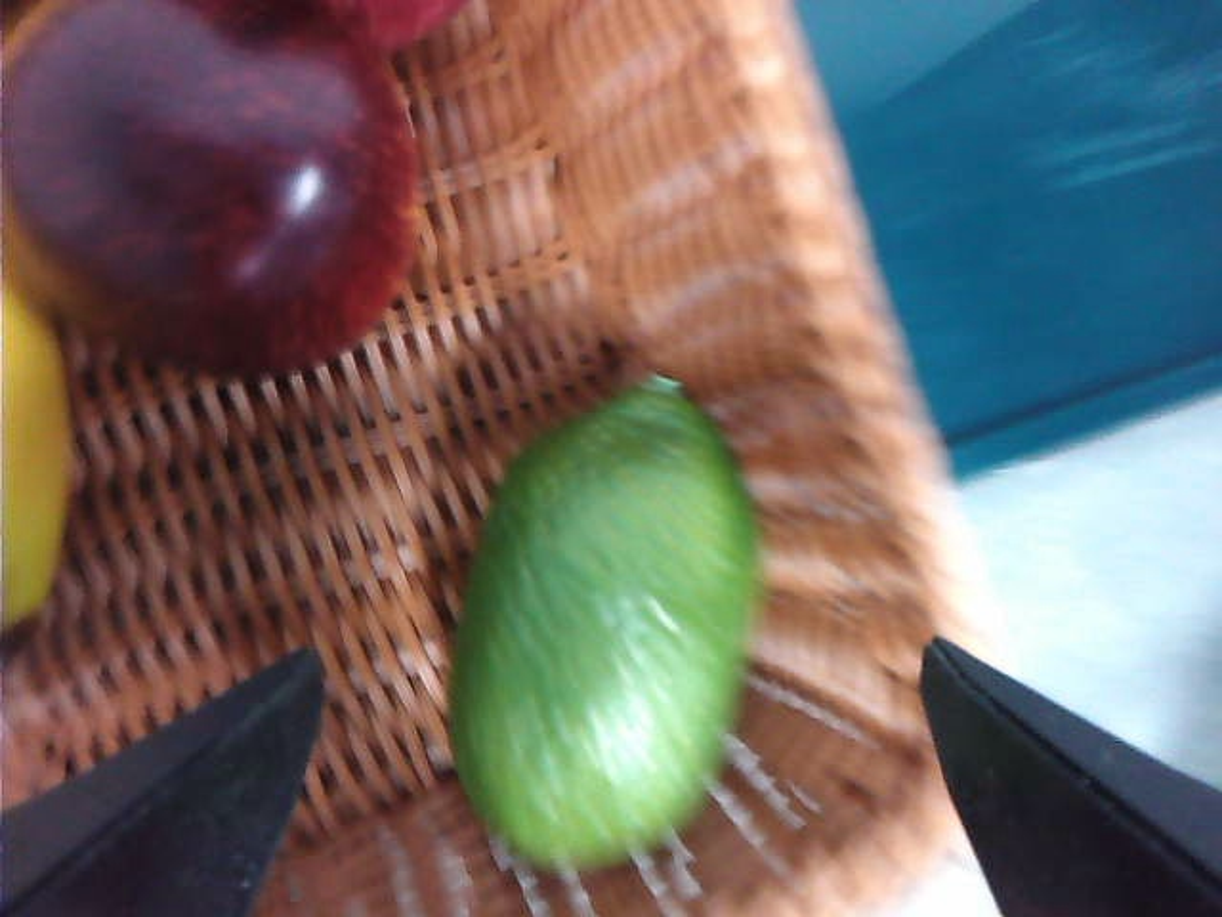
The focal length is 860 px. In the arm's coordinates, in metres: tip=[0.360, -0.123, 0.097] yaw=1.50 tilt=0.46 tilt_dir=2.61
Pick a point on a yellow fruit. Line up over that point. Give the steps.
Yellow fruit: at (25, 470)
Where the gripper would land: (604, 644)
Offset right in the picture ≈ -0.092 m
Offset up in the picture ≈ 0.030 m
Picture right, in the arm's axes = (cos(yaw), sin(yaw)) = (cos(1.50), sin(1.50)) = (0.071, 0.997)
Picture up, in the arm's axes = (-sin(yaw), cos(yaw)) = (-0.997, 0.071)
Move = offset right × picture right + offset up × picture up = -0.092 × (0.071, 0.997) + 0.030 × (-0.997, 0.071) = (-0.036, -0.090) m
New position = tip + move = (0.360, -0.123) + (-0.036, -0.090) = (0.324, -0.213) m
Distance to move = √((-0.036)² + (-0.090)²) = 0.097 m
Lined up before the move (within 0.02 m)? 0.097 ≥ 0.02, so no
